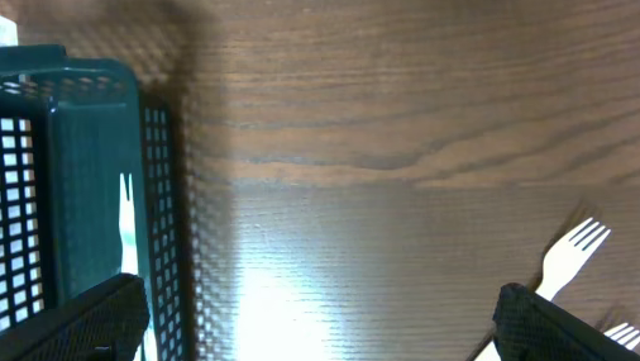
the spot at pixel 66,274 range from camera:
326 mm.
spatial distance the spot at pixel 505,207 to the spot at pixel 253,75:
214 mm.
3D dist the spot at pixel 425,69 to the spot at pixel 197,202:
201 mm.
the spot at pixel 197,202 depth (from camera):
321 mm.
